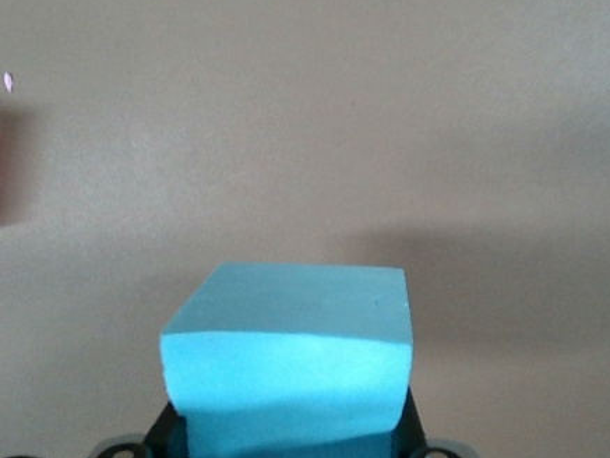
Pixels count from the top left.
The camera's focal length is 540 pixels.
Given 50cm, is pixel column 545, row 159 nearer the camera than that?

Yes.

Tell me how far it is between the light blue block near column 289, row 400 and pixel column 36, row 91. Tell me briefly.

Estimated: 23cm.

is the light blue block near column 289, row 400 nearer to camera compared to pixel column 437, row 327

Yes.

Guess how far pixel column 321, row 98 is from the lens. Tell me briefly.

26cm or so.

